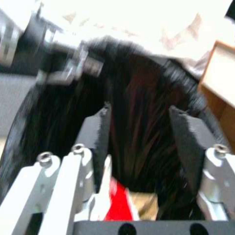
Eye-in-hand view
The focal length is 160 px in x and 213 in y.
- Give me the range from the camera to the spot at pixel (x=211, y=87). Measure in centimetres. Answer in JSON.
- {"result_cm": 73.1}
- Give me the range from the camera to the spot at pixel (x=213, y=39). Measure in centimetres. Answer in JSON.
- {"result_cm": 82.0}
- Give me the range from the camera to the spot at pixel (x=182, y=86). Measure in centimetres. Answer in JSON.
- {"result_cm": 23.2}
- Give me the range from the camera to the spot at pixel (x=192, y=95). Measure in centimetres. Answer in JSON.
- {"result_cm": 22.2}
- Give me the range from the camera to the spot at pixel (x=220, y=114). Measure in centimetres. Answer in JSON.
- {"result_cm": 96.8}
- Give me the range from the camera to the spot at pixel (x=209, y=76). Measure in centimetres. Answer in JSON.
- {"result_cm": 74.1}
